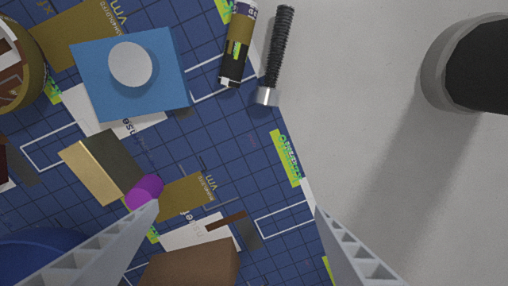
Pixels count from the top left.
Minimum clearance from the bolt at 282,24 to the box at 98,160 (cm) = 14 centimetres
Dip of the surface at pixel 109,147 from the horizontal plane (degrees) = 90°
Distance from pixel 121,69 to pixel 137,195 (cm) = 11 centimetres
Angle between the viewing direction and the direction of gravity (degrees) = 17°
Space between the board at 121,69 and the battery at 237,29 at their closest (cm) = 3 centimetres
